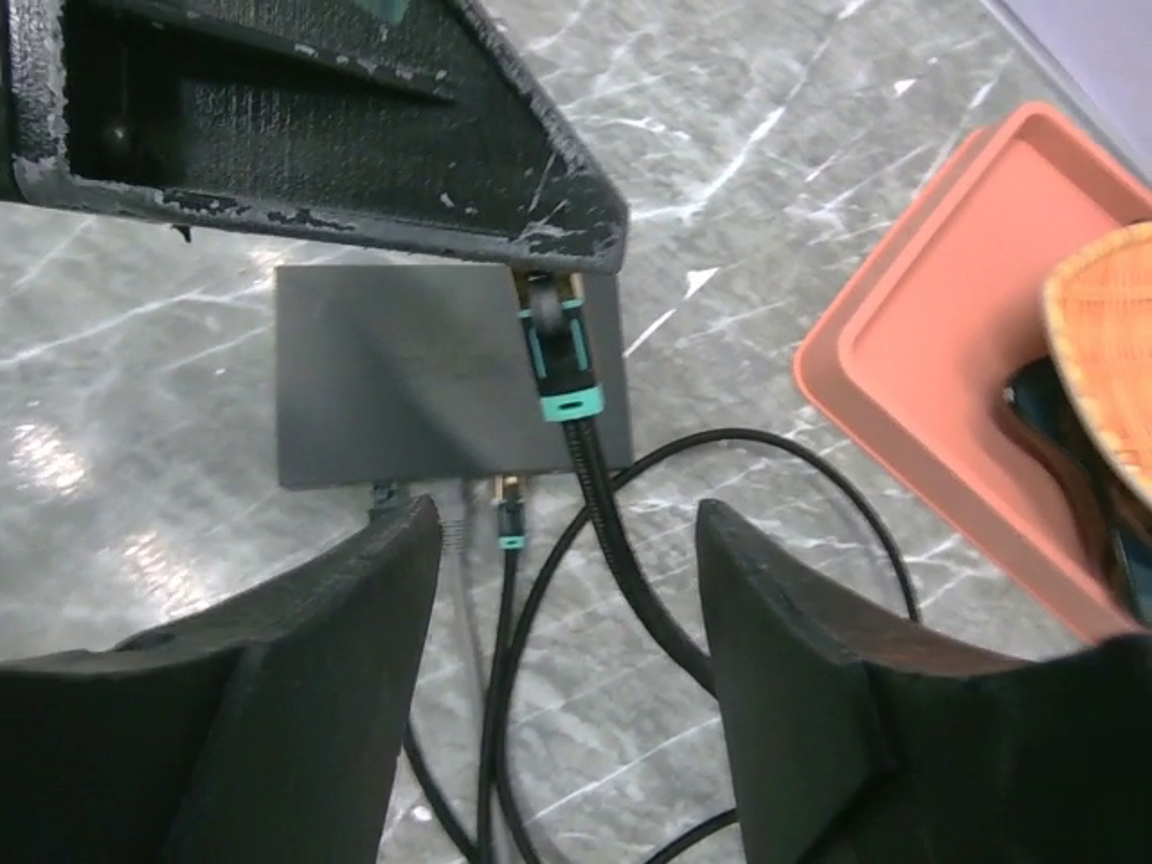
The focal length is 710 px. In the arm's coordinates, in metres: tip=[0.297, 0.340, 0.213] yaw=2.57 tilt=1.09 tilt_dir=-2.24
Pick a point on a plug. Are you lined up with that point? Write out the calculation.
Plug: at (555, 351)
Where the gripper would land if lowered straight down: (505, 548)
Offset right in the picture ~ -0.005 m, after correcting for the viewing angle (in raw pixels, the point is right of the landing spot)
Offset up in the picture ~ 0.029 m
Picture right, in the arm's axes = (cos(yaw), sin(yaw)) = (cos(2.57), sin(2.57)) = (-0.841, 0.541)
Picture up, in the arm's axes = (-sin(yaw), cos(yaw)) = (-0.541, -0.841)
Move = offset right * picture right + offset up * picture up = -0.005 * (-0.841, 0.541) + 0.029 * (-0.541, -0.841) = (-0.011, -0.027) m
Goal = tip + move = (0.297, 0.340) + (-0.011, -0.027) = (0.286, 0.313) m
Distance to move = sqrt((-0.011)**2 + (-0.027)**2) = 0.029 m
Lined up (within 0.02 m)? 0.029 >= 0.02, so no
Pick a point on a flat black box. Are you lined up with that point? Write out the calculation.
Flat black box: at (396, 380)
Where the gripper would land if lowered straight down: (505, 548)
Offset right in the picture ~ -0.052 m
Offset up in the picture ~ 0.073 m
Picture right, in the arm's axes = (cos(yaw), sin(yaw)) = (cos(2.57), sin(2.57)) = (-0.841, 0.541)
Picture up, in the arm's axes = (-sin(yaw), cos(yaw)) = (-0.541, -0.841)
Move = offset right * picture right + offset up * picture up = -0.052 * (-0.841, 0.541) + 0.073 * (-0.541, -0.841) = (0.004, -0.090) m
Goal = tip + move = (0.297, 0.340) + (0.004, -0.090) = (0.301, 0.250) m
Distance to move = sqrt(0.004**2 + (-0.090)**2) = 0.090 m
Lined up (within 0.02 m)? 0.090 >= 0.02, so no
